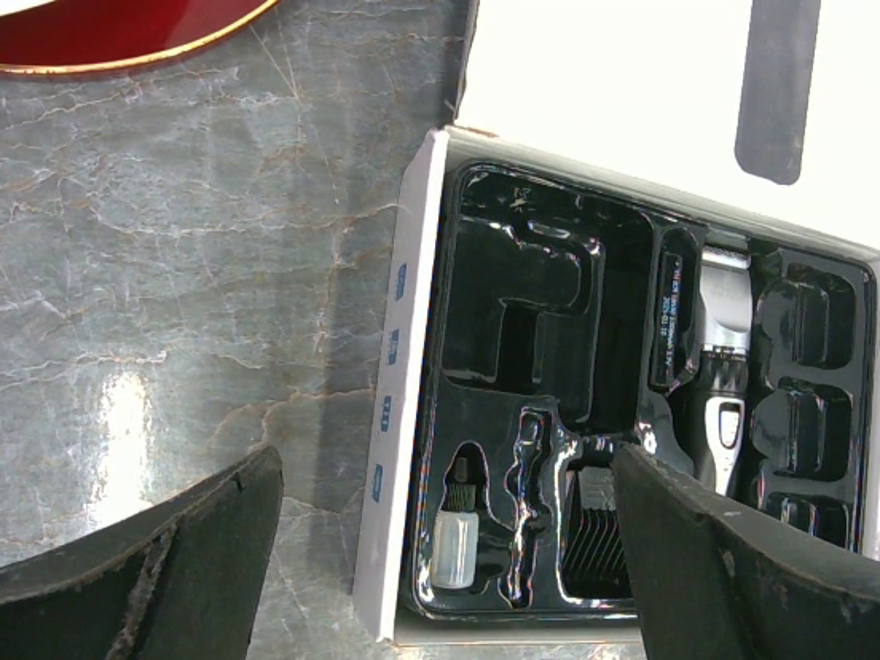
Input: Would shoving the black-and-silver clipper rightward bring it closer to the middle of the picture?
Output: no
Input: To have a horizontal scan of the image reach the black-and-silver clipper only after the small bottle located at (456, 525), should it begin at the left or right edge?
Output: left
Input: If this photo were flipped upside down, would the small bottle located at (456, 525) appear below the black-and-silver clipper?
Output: no
